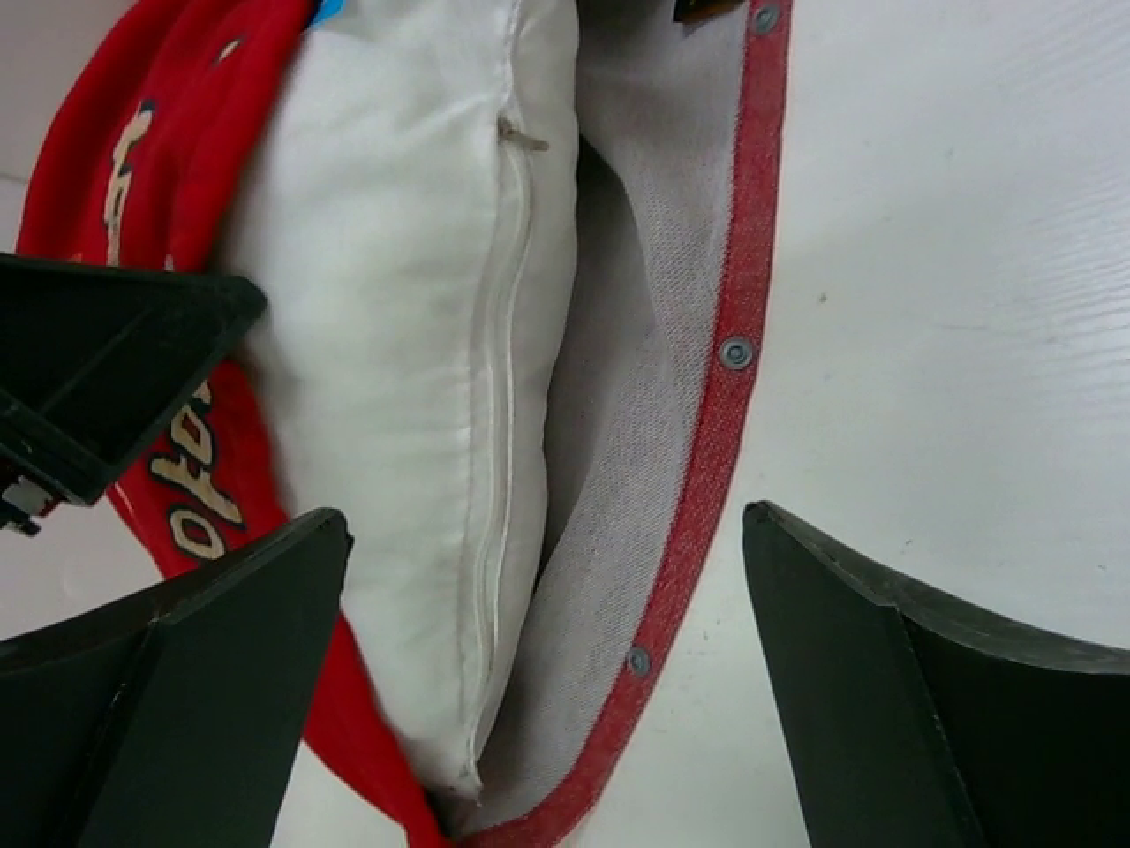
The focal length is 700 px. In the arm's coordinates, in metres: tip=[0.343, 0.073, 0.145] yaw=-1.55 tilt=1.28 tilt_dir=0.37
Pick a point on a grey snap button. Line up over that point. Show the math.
Grey snap button: at (735, 352)
Going straight down, the gripper lands at: (831, 543)
Gap right in the picture ≈ -0.028 m
Gap up in the picture ≈ 0.071 m
Picture right, in the arm's axes = (cos(yaw), sin(yaw)) = (cos(-1.55), sin(-1.55)) = (0.021, -1.000)
Picture up, in the arm's axes = (-sin(yaw), cos(yaw)) = (1.000, 0.021)
Move = gap right * picture right + gap up * picture up = -0.028 * (0.021, -1.000) + 0.071 * (1.000, 0.021) = (0.070, 0.029) m
New position = tip + move = (0.343, 0.073) + (0.070, 0.029) = (0.413, 0.102) m
Distance to move = sqrt(0.070^2 + 0.029^2) = 0.076 m
Lined up before the move (within 0.02 m)? 0.076 >= 0.02, so no
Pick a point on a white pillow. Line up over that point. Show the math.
White pillow: at (401, 221)
Going straight down, the gripper lands at: (831, 543)
Gap right in the picture ≈ -0.061 m
Gap up in the picture ≈ 0.096 m
Picture right, in the arm's axes = (cos(yaw), sin(yaw)) = (cos(-1.55), sin(-1.55)) = (0.021, -1.000)
Picture up, in the arm's axes = (-sin(yaw), cos(yaw)) = (1.000, 0.021)
Move = gap right * picture right + gap up * picture up = -0.061 * (0.021, -1.000) + 0.096 * (1.000, 0.021) = (0.095, 0.063) m
New position = tip + move = (0.343, 0.073) + (0.095, 0.063) = (0.438, 0.136) m
Distance to move = sqrt(0.095^2 + 0.063^2) = 0.114 m
Lined up before the move (within 0.02 m)? 0.114 >= 0.02, so no
